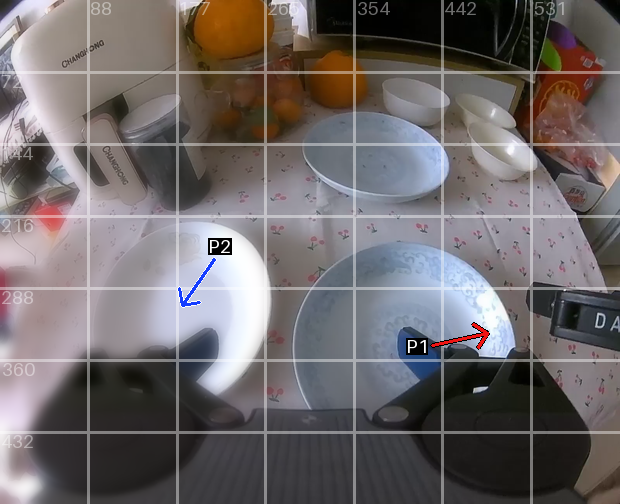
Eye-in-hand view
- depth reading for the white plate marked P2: 240 millimetres
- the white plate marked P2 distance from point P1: 266 millimetres
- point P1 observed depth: 202 millimetres
